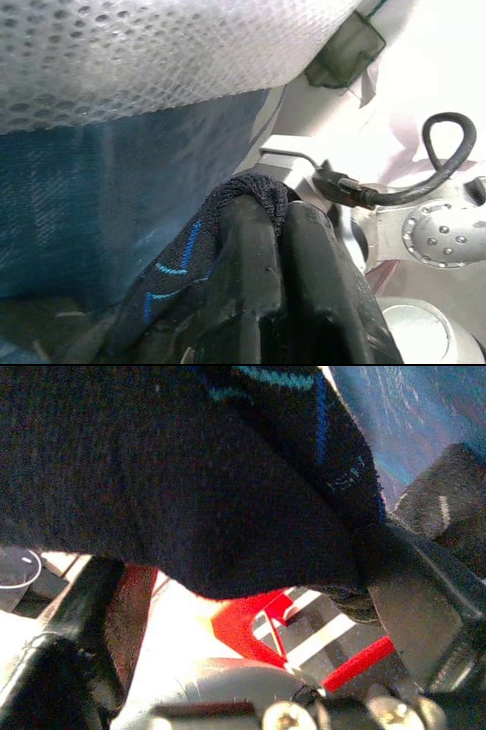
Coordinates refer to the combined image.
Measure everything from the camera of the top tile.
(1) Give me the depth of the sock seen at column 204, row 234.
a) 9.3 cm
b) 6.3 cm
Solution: a
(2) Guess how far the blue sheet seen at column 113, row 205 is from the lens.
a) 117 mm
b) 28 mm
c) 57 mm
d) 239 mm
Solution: d
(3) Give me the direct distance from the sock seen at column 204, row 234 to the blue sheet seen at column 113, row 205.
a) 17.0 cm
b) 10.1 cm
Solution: a
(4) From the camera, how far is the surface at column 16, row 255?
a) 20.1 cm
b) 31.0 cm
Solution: a
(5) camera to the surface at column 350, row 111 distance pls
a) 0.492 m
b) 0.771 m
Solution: a
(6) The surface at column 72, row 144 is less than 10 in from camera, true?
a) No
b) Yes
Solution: b
